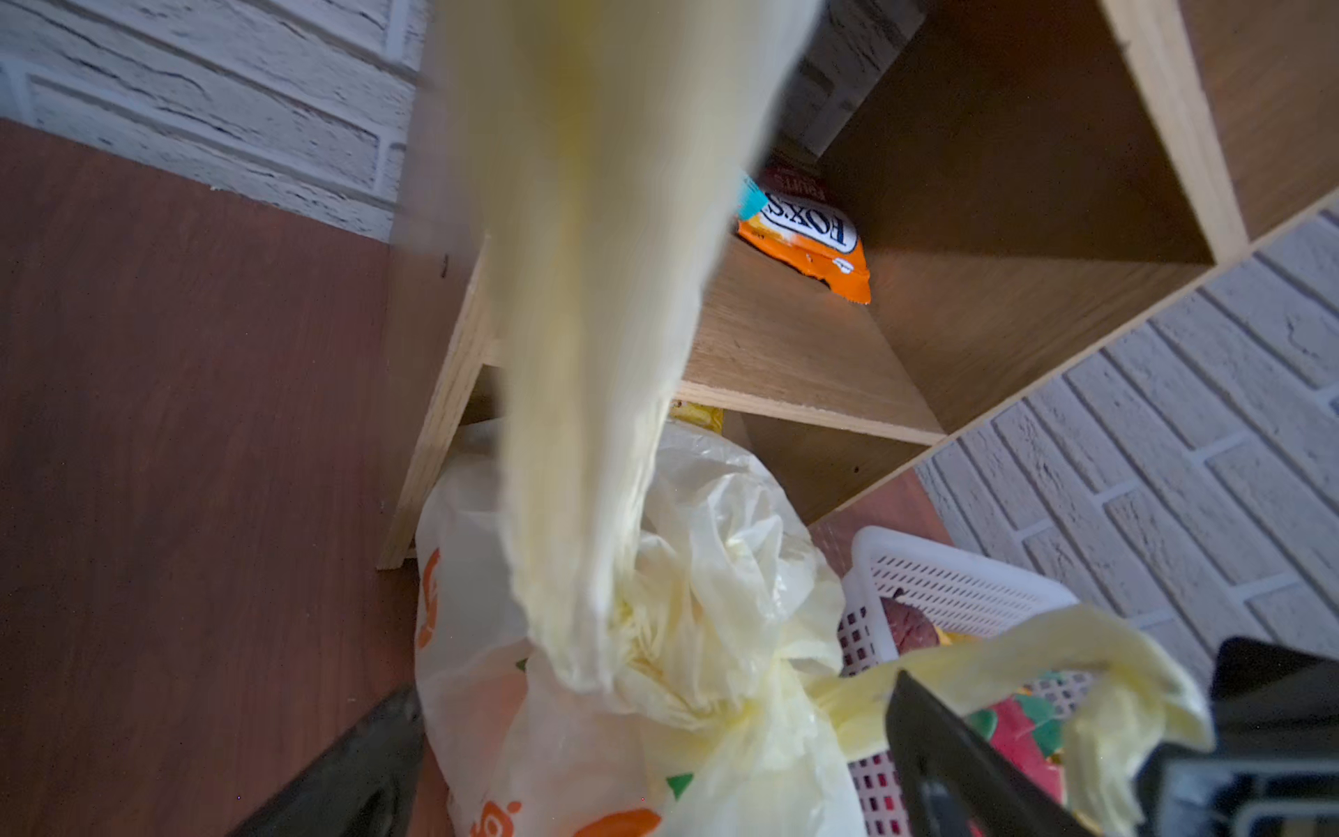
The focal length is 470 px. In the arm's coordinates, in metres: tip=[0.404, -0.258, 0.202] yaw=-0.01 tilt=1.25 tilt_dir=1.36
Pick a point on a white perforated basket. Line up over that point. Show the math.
White perforated basket: at (973, 594)
Going straight down, the gripper lands at: (522, 772)
Gap right in the picture ≈ 0.393 m
Gap up in the picture ≈ 0.152 m
Picture right, in the arm's axes = (cos(yaw), sin(yaw)) = (cos(-0.01), sin(-0.01)) = (1.000, -0.010)
Picture up, in the arm's axes = (-sin(yaw), cos(yaw)) = (0.010, 1.000)
Move = gap right × picture right + gap up × picture up = 0.393 × (1.000, -0.010) + 0.152 × (0.010, 1.000) = (0.395, 0.148) m
Target = tip + move = (0.404, -0.258) + (0.395, 0.148) = (0.799, -0.110) m
Length of the move = √(0.395² + 0.148²) = 0.422 m
Lined up to begin with (within 0.02 m)? 0.422 ≥ 0.02, so no
